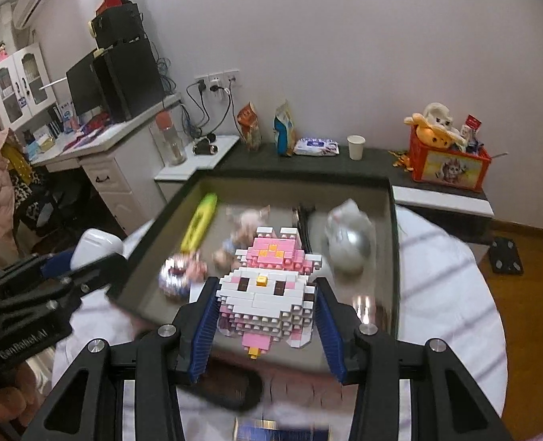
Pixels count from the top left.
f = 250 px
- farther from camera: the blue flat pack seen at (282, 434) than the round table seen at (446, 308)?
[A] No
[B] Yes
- A
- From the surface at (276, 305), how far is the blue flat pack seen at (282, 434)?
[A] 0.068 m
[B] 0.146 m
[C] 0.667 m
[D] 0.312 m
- B
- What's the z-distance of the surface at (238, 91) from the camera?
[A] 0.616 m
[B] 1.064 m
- B
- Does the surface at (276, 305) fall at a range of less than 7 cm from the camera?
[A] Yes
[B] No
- B
